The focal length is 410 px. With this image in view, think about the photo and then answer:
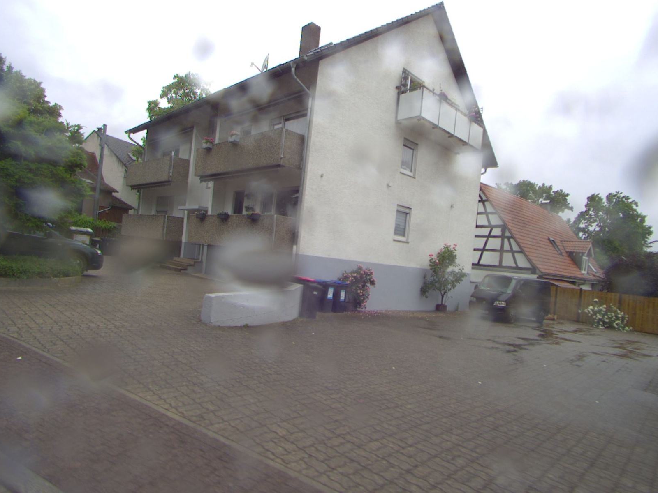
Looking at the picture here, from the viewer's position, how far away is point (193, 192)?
66.3 ft

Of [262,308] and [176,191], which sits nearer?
[262,308]

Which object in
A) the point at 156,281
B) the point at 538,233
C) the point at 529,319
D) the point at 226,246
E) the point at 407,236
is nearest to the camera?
the point at 156,281

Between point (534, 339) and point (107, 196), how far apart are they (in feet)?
121

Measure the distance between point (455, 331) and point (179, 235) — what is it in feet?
45.3

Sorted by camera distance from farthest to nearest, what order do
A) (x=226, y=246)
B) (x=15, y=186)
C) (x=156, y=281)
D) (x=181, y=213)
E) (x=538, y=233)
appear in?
1. (x=538, y=233)
2. (x=181, y=213)
3. (x=226, y=246)
4. (x=156, y=281)
5. (x=15, y=186)

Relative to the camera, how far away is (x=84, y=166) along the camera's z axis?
361 inches

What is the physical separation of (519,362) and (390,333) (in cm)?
324

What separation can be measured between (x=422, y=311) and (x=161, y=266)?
515 inches

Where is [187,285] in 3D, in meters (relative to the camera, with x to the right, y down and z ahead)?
(-4.44, 1.19, 12.87)

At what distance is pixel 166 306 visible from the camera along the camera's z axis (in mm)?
8136

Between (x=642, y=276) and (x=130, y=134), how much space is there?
29.9 meters

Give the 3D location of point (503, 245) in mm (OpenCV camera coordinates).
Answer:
(11686, -62, 26867)

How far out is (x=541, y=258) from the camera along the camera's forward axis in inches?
1049

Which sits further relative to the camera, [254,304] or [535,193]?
[535,193]

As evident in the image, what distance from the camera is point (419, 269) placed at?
1833 centimetres

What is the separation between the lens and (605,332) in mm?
19129

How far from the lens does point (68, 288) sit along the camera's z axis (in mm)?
9032

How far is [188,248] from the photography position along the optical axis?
20.2 m

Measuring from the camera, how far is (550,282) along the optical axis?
2462 centimetres

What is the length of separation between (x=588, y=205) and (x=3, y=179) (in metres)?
69.8

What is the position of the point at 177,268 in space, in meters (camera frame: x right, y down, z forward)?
(-6.62, 0.95, 17.90)

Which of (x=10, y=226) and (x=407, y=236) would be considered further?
(x=407, y=236)
